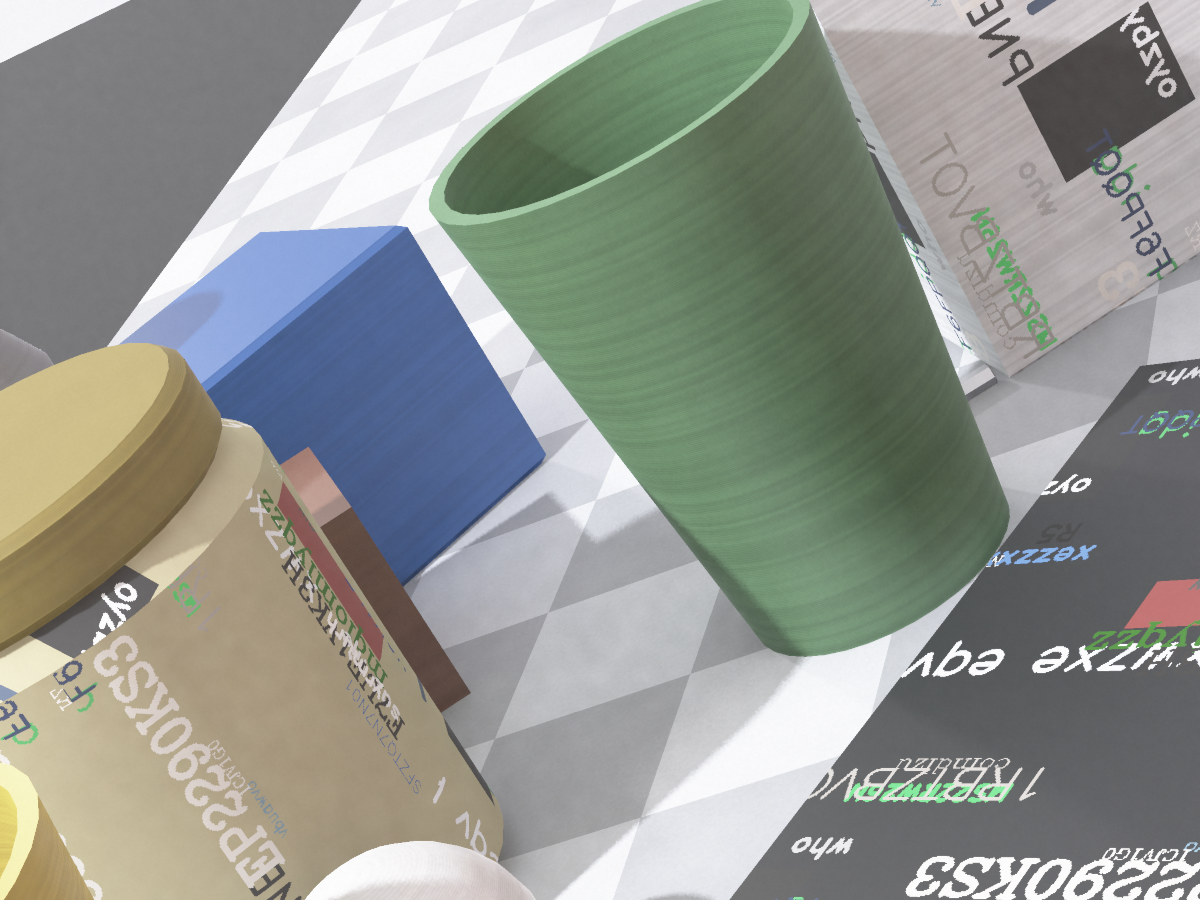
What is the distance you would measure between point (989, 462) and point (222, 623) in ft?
0.47

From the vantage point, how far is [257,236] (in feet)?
2.26

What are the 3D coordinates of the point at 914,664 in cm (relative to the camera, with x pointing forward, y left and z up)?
(48.9, -5.0, -3.4)

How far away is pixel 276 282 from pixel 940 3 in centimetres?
16.8

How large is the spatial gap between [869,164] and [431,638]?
13.5 centimetres

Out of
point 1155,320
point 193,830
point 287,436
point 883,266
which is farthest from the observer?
point 287,436

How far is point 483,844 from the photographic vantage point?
0.51 meters

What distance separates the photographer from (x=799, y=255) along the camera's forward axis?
1.606ft

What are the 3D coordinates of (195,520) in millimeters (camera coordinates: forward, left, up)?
(472, 63, -11)

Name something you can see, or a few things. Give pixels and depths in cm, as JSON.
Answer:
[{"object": "cup", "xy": [738, 317], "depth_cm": 48.9}]

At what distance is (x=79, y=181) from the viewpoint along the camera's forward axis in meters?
4.51

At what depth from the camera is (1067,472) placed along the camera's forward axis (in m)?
0.52

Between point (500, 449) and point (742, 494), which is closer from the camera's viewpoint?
point (742, 494)

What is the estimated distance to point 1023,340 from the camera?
58.0 cm

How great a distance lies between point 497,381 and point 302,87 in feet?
1.44

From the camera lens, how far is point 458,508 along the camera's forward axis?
0.65m

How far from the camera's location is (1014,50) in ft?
1.85

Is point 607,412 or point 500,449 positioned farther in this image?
point 500,449
